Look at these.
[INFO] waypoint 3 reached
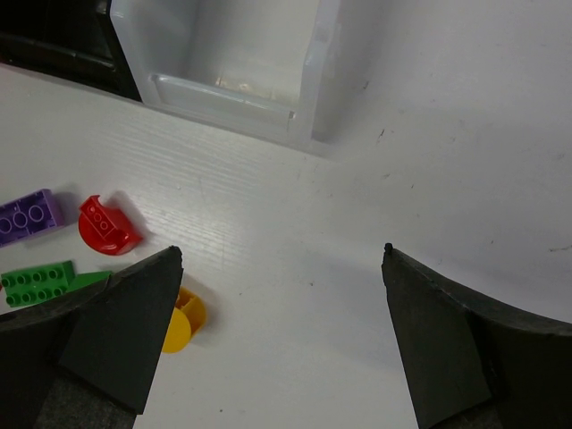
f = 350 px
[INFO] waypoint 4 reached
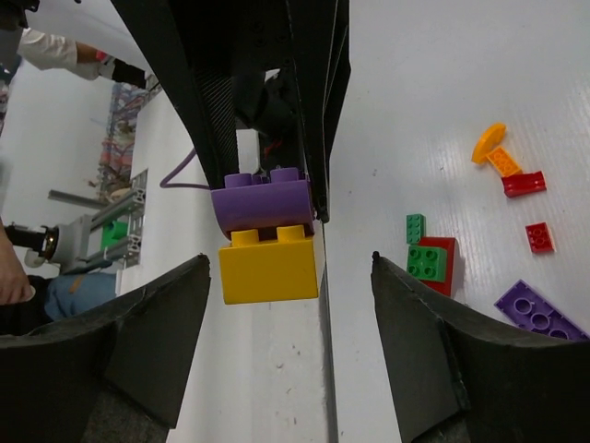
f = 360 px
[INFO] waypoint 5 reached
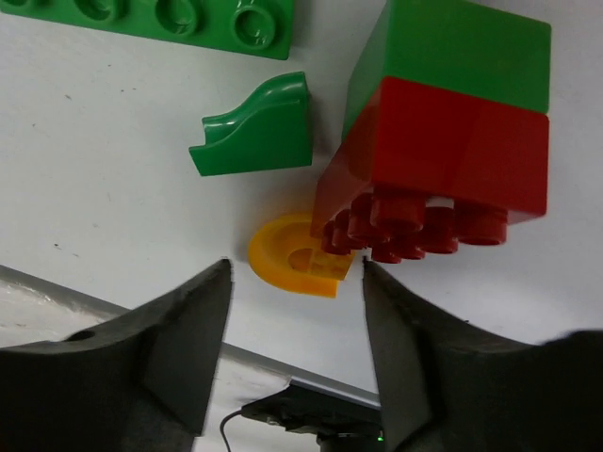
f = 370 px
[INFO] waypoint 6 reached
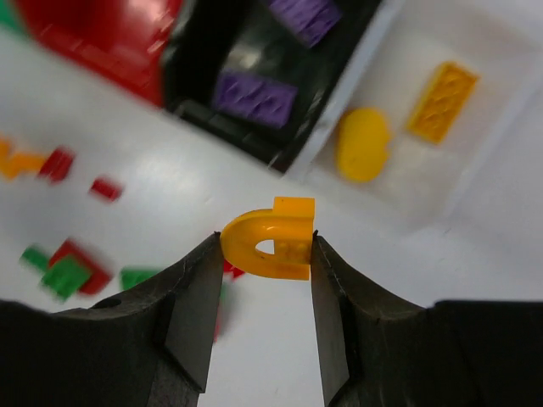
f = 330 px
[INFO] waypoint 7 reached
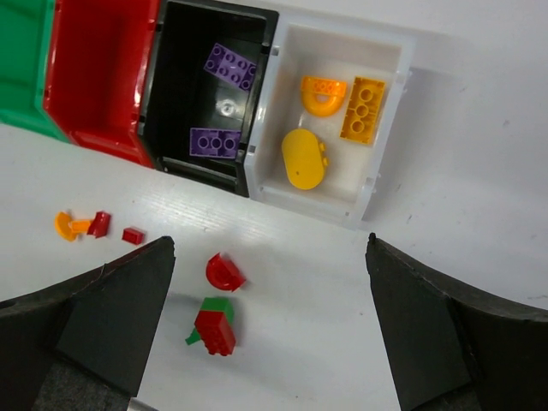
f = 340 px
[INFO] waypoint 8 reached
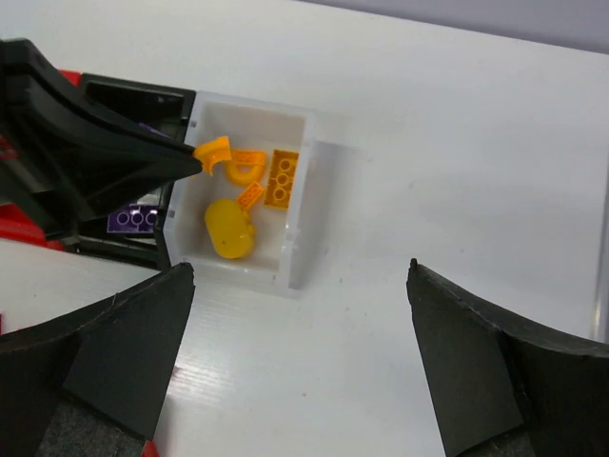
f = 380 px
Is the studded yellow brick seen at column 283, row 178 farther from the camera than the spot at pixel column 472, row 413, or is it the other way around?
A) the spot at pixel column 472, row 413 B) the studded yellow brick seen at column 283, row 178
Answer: B) the studded yellow brick seen at column 283, row 178
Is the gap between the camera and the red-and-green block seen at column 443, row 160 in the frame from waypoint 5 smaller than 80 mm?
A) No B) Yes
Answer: B) Yes
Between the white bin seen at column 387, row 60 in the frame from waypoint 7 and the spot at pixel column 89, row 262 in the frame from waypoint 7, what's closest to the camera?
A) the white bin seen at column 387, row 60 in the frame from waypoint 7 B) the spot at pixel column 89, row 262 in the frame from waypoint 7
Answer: A) the white bin seen at column 387, row 60 in the frame from waypoint 7
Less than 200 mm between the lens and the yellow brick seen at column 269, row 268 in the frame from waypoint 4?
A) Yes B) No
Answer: A) Yes
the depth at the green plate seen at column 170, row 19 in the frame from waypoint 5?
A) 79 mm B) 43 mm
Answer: A) 79 mm
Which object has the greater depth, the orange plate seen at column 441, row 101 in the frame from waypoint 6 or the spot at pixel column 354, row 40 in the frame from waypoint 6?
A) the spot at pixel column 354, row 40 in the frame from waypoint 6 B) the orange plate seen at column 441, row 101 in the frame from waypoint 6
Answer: B) the orange plate seen at column 441, row 101 in the frame from waypoint 6
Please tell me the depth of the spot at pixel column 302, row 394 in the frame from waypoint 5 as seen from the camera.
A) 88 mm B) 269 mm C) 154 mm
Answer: B) 269 mm
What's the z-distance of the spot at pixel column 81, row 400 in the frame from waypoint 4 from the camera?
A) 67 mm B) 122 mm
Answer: A) 67 mm
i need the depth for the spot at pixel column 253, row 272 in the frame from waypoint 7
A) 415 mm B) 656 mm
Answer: A) 415 mm
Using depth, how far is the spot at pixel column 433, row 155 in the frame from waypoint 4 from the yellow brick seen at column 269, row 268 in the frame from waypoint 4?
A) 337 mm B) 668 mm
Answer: A) 337 mm
